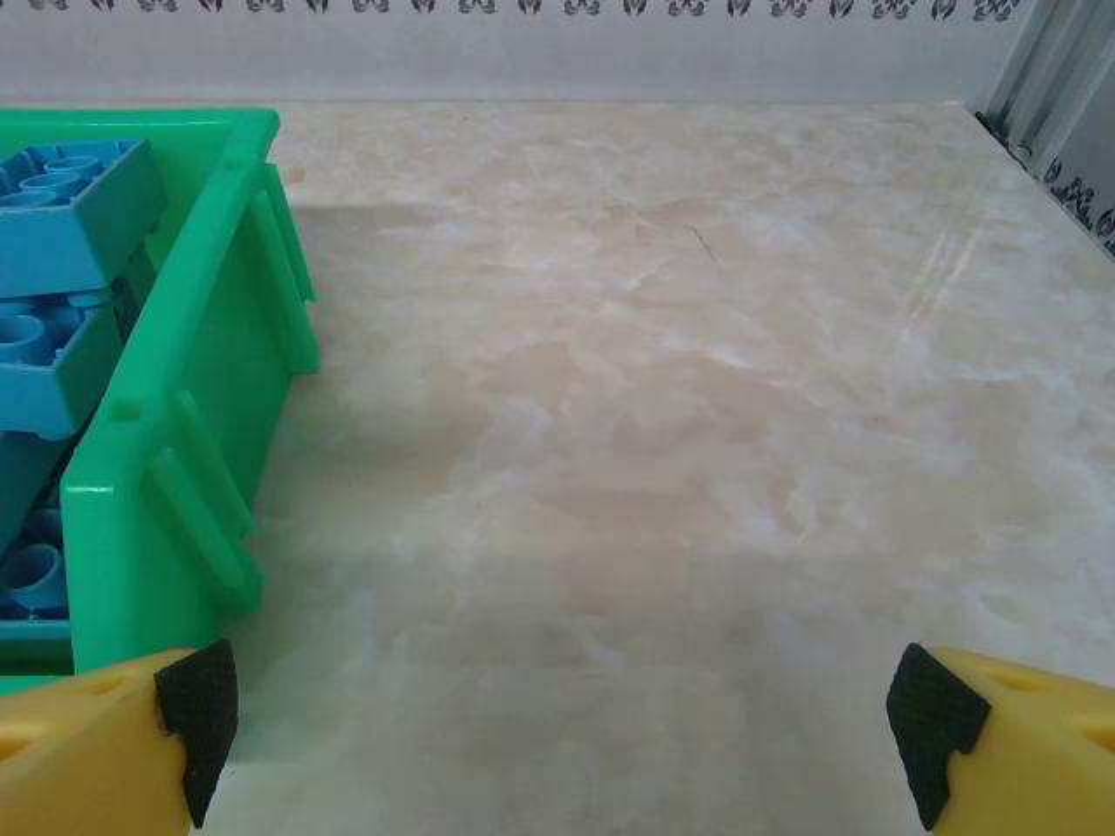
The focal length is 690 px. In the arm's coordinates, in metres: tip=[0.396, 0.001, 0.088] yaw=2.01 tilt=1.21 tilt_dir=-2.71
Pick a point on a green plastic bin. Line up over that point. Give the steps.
Green plastic bin: at (161, 478)
Going straight down, the gripper lands at: (559, 829)
Offset right in the picture ≈ -0.074 m
Offset up in the picture ≈ 0.042 m
Picture right, in the arm's axes = (cos(yaw), sin(yaw)) = (cos(2.01), sin(2.01)) = (-0.425, 0.905)
Picture up, in the arm's axes = (-sin(yaw), cos(yaw)) = (-0.905, -0.425)
Move = offset right × picture right + offset up × picture up = -0.074 × (-0.425, 0.905) + 0.042 × (-0.905, -0.425) = (-0.007, -0.085) m
Target = tip + move = (0.396, 0.001) + (-0.007, -0.085) = (0.389, -0.084) m
Length of the move = √((-0.007)² + (-0.085)²) = 0.085 m
Lined up already (within 0.02 m)? 0.085 ≥ 0.02, so no
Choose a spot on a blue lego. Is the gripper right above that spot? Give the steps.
Blue lego: at (60, 349)
Going straight down, the gripper lands at: (559, 829)
Offset right in the picture ≈ -0.115 m
Offset up in the picture ≈ 0.083 m
Picture right, in the arm's axes = (cos(yaw), sin(yaw)) = (cos(2.01), sin(2.01)) = (-0.425, 0.905)
Picture up, in the arm's axes = (-sin(yaw), cos(yaw)) = (-0.905, -0.425)
Move = offset right × picture right + offset up × picture up = -0.115 × (-0.425, 0.905) + 0.083 × (-0.905, -0.425) = (-0.026, -0.139) m
Target = tip + move = (0.396, 0.001) + (-0.026, -0.139) = (0.370, -0.138) m
Length of the move = √((-0.026)² + (-0.139)²) = 0.141 m
Lined up (within 0.02 m)? 0.141 ≥ 0.02, so no
